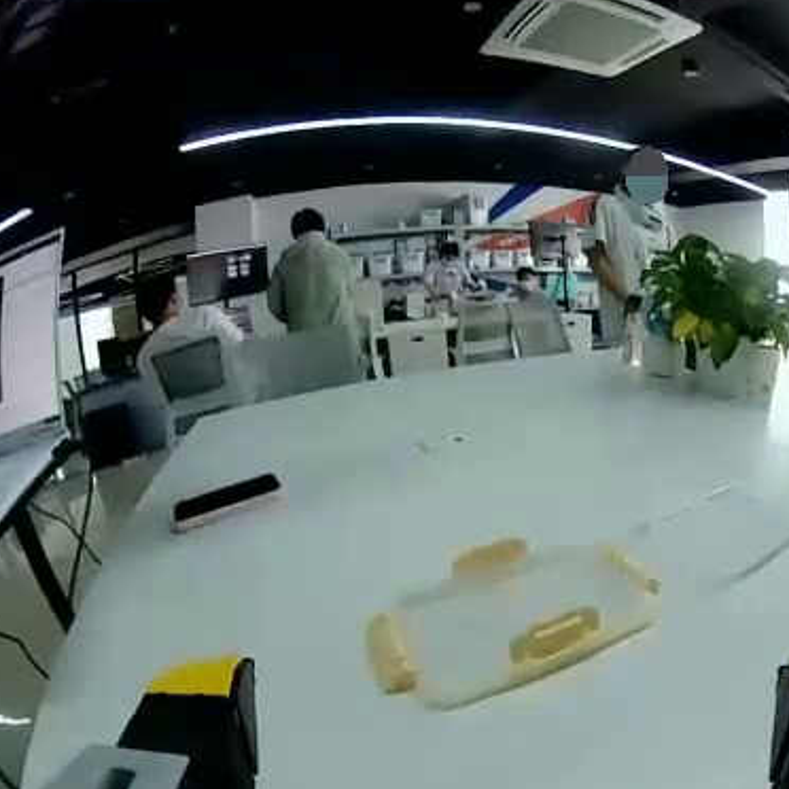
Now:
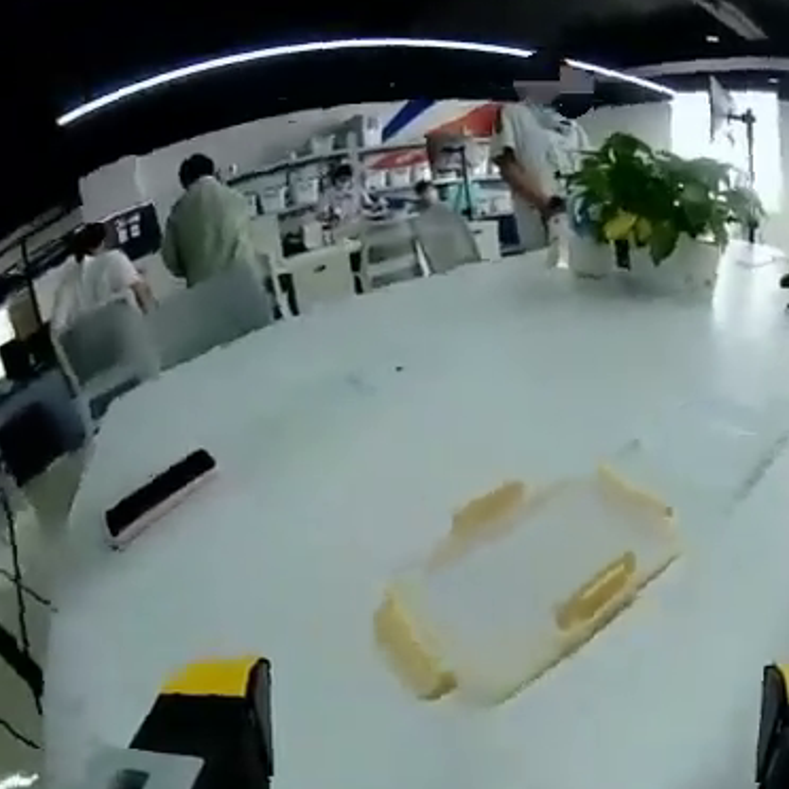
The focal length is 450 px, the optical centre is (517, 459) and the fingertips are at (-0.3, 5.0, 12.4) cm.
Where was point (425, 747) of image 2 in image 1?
[381, 733]
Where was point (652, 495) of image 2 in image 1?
[644, 571]
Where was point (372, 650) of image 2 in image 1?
[359, 653]
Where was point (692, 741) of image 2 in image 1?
[621, 778]
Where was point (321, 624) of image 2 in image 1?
[324, 627]
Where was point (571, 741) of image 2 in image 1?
[497, 753]
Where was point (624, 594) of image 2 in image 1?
[584, 646]
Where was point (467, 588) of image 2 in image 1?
[452, 619]
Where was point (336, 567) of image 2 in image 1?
[352, 586]
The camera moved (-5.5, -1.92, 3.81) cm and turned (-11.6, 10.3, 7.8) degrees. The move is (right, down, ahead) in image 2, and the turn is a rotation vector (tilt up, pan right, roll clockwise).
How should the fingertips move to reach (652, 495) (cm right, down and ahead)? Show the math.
In image 1: (644, 571)
Lens distortion: small
Corrected for the turn = (644, 571) rotated by (11.6, -10.3, -7.8) degrees = (565, 464)
Disparity in x = 565 - 652 = -87 px
Pixels from centre = 565 - 517 = 48 px
Depth = (focal length · move right - pixels from centre · move ahead) / disparity = (450 · (-5.5) - 48 · 3.81) / (-87) = (-2475 - 182.88) / (-87) = -2657.88 / (-87) = 30.6 cm
Right of the camera ≈ 9.5 cm
Down from the camera ≈ 2.5 cm
Offset = (right, down, depth) - fingertips = (9.5, 2.5, 30.6) - (-0.3, 5.0, 12.4) = (9.8, -2.5, 18.2) cm
Would the fingertips close on that exact spot? no
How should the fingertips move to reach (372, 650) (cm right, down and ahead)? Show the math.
In image 1: (359, 653)
Lens distortion: large, but it mostly cancels out here
Corrected for the turn = (359, 653) rotated by (11.6, -10.3, -7.8) degrees = (299, 587)
Disparity in x = 299 - 372 = -73 px
Pixels from centre = 299 - 517 = -218 px
Depth = (focal length · move right - pixels from centre · move ahead) / disparity = (450 · (-5.5) - (-218) · 3.81) / (-73) = (-2475 - (-830.58)) / (-73) = -1644.42 / (-73) = 22.5 cm
Right of the camera ≈ -8.1 cm
Down from the camera ≈ 10.6 cm
Offset = (right, down, depth) - fingertips = (-8.1, 10.6, 22.5) - (-0.3, 5.0, 12.4) = (-7.8, 5.6, 10.1) cm
Would the fingertips close on that exact spot? no
